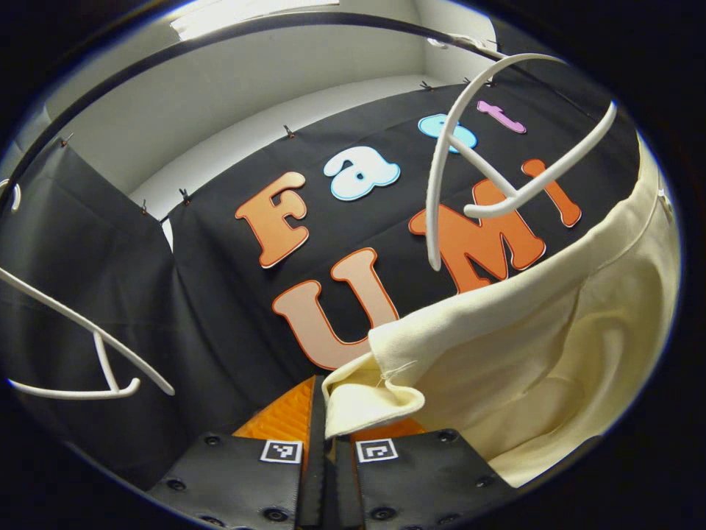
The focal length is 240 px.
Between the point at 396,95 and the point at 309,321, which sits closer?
the point at 309,321

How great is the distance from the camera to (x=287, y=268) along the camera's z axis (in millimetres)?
700

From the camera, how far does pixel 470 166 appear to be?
25.03 inches

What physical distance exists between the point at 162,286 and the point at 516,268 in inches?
44.14

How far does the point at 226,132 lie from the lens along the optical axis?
1423mm

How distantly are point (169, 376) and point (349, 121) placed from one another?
1252 mm

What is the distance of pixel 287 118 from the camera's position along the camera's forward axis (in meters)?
1.437

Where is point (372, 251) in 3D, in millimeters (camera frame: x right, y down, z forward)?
(54, -42, 640)

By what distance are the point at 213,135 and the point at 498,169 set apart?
6.630 feet

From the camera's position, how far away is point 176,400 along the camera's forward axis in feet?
1.247

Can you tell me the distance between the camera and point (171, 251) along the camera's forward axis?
777 mm

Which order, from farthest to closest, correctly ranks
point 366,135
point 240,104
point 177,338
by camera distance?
point 240,104, point 366,135, point 177,338

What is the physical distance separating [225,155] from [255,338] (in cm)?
141.8

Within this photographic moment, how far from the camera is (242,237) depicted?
2.478ft

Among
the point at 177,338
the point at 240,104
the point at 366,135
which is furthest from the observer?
the point at 240,104

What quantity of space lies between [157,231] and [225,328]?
609mm

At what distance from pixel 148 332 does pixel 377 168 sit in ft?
3.089

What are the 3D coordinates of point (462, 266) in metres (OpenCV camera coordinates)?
(0.290, 0.005, 0.576)

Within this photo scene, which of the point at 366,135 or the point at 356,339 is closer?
the point at 356,339

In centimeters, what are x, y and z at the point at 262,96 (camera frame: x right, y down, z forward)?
(-70.0, -161.1, 137.0)

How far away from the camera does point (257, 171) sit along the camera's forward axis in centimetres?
84.3

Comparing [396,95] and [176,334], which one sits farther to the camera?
[396,95]

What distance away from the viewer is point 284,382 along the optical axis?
62.4 cm
